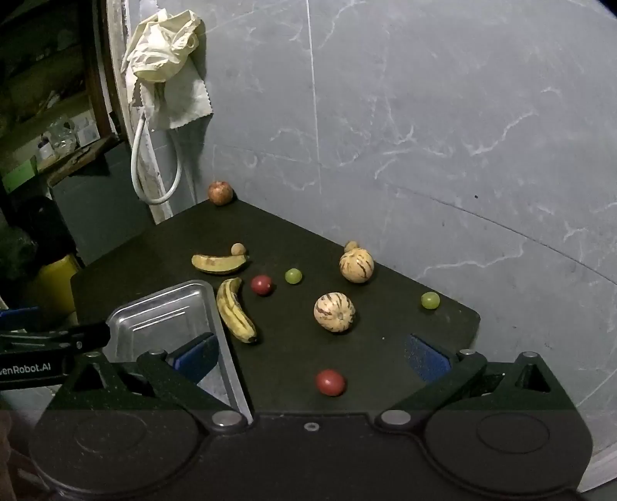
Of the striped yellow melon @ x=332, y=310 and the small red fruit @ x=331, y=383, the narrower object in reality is the small red fruit.
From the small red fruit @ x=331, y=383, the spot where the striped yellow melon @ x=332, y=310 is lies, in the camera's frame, 5 millimetres to the right, 73 millimetres up and 58 millimetres forward.
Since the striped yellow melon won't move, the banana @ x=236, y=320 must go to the right in the image to meet it.
